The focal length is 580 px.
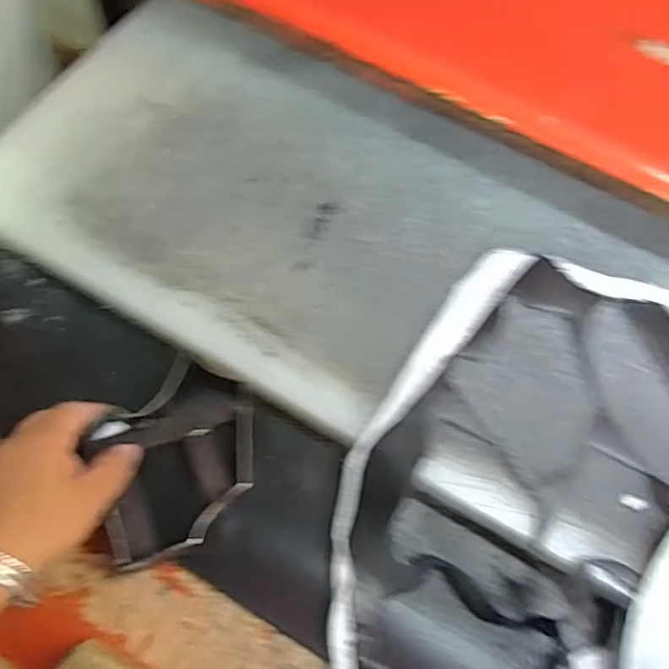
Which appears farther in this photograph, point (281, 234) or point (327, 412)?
point (281, 234)

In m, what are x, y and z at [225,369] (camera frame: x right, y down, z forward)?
(-0.085, 0.027, 0.452)

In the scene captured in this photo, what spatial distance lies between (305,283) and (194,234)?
10.3 cm

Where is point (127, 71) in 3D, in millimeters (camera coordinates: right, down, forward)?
(-195, -248, 548)

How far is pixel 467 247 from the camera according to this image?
50.5 cm

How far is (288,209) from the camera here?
19.91 inches

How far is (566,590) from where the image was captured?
1.338 ft

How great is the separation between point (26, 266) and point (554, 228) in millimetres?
466

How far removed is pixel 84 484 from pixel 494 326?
0.33 metres

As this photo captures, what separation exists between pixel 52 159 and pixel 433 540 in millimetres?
449

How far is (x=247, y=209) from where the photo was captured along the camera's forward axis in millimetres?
505

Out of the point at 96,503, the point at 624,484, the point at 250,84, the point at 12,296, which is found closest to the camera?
the point at 96,503

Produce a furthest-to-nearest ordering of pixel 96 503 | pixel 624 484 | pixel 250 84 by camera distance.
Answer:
pixel 250 84
pixel 624 484
pixel 96 503

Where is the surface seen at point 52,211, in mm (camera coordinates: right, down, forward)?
(-233, -102, 481)

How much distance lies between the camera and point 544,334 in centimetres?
47.8

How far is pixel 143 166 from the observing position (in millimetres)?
512

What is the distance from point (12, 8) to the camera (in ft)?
1.65

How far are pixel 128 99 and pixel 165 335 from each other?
0.24 meters

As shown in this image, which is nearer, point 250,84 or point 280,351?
point 280,351

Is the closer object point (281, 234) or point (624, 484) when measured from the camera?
point (624, 484)

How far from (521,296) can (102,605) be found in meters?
0.39

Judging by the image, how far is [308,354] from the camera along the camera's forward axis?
45.9 centimetres

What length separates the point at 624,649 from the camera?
40.1 centimetres
